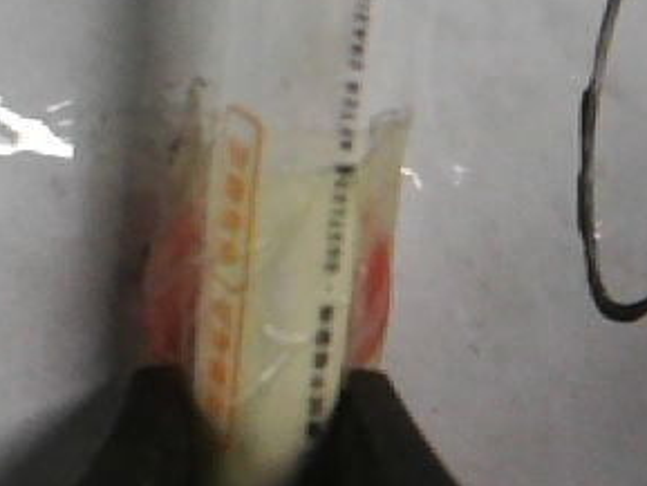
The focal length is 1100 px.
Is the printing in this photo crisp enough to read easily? No, the photo is blurry and the printing is hard to read.
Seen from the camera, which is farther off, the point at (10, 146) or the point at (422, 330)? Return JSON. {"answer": "point at (422, 330)"}
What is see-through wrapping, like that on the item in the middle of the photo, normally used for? It is used to cover and protect what's inside while keeping it visible.
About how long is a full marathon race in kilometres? A full marathon is about 42.2 kilometres long.
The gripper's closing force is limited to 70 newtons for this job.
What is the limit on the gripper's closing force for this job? The closing force is limited to 70 newtons.
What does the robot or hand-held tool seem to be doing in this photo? It seems to be gripping or picking up a pale item with printing on it.
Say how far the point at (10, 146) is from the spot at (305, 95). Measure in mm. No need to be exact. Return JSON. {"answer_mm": 34}
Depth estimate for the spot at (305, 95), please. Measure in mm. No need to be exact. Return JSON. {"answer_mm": 95}
